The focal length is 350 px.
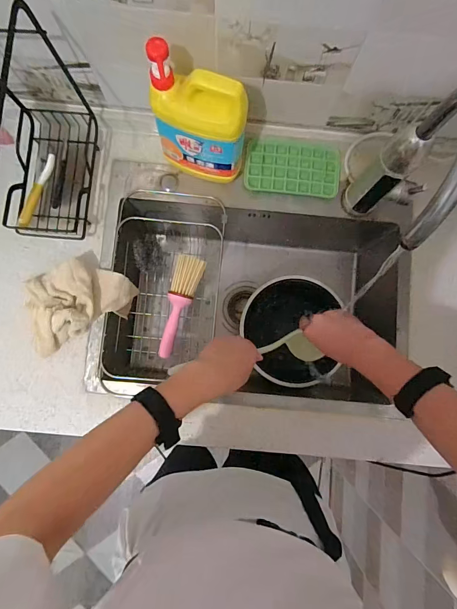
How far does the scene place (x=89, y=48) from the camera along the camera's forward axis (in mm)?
634

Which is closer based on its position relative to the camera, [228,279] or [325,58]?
[325,58]

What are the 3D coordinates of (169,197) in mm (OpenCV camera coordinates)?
(-116, -210, 696)

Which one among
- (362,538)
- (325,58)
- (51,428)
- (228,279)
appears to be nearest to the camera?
(325,58)

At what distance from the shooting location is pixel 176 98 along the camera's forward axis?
506 mm

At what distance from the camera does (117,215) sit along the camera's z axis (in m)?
0.685

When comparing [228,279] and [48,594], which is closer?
[48,594]

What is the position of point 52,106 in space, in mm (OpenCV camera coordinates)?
(-332, -374, 666)

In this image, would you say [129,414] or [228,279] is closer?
[129,414]

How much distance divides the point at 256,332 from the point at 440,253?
422 mm

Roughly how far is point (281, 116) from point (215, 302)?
41.9 centimetres

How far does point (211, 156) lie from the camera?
1.935 feet

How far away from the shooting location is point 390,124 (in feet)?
2.065

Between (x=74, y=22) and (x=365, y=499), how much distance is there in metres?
1.342

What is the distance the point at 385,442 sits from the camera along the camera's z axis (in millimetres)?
642

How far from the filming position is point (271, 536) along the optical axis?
1.364 ft

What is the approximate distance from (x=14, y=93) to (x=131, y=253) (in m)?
0.329

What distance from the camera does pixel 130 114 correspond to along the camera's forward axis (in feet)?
2.246

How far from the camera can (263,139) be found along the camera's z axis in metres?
0.694

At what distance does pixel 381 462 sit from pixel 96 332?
564mm

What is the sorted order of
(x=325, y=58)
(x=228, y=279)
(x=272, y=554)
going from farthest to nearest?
1. (x=228, y=279)
2. (x=325, y=58)
3. (x=272, y=554)

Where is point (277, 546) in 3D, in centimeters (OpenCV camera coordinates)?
(5.6, 27.5, 40.2)

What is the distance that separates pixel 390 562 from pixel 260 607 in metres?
0.794
